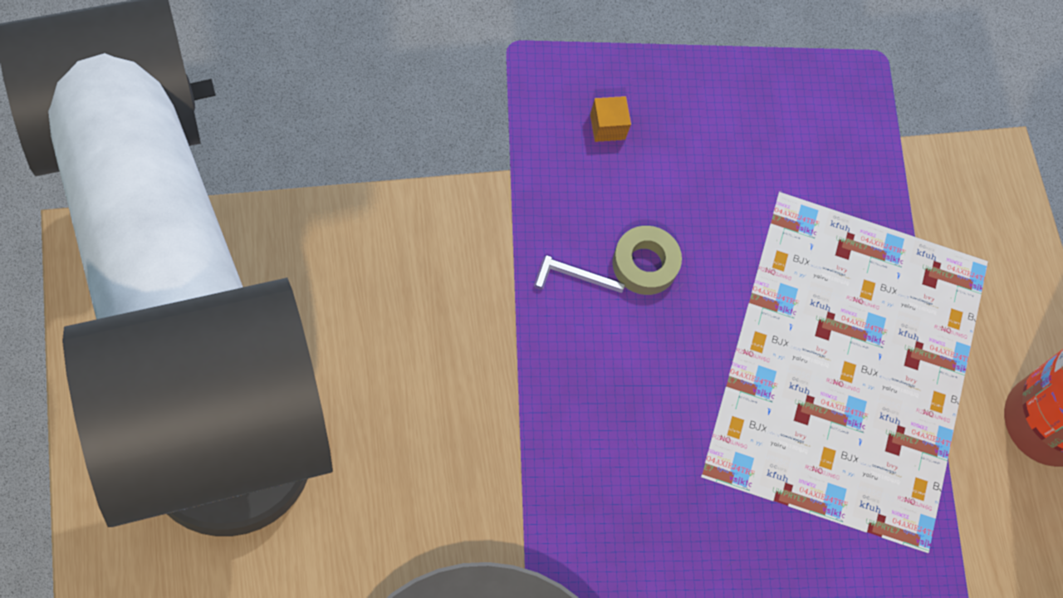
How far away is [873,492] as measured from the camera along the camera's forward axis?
51.17 inches

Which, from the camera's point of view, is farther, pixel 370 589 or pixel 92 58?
pixel 370 589

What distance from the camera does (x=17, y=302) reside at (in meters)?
1.938

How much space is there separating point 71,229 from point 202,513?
301mm

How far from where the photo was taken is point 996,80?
2.244 meters

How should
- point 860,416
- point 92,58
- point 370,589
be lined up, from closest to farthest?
1. point 92,58
2. point 370,589
3. point 860,416

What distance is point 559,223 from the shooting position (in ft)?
4.475

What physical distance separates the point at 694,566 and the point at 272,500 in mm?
363

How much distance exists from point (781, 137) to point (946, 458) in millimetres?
345

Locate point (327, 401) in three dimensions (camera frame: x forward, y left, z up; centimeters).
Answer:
(127.6, 17.8, -9.0)

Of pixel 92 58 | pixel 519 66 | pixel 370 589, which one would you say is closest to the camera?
pixel 92 58

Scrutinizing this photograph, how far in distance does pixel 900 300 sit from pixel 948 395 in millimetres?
100

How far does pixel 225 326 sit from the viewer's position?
73.8 centimetres

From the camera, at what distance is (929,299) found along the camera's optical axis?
4.520ft

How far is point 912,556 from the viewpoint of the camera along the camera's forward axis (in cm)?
128.2

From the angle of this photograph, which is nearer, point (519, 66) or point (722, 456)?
point (722, 456)

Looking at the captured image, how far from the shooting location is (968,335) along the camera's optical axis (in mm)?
1368

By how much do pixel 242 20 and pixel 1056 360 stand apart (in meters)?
1.323

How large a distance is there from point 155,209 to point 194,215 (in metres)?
0.023

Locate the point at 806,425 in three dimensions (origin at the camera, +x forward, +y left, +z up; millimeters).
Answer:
(1316, -248, -114)

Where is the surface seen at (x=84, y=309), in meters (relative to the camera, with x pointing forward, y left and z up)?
(1.282, 0.392, -0.009)

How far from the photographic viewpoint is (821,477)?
1300 mm
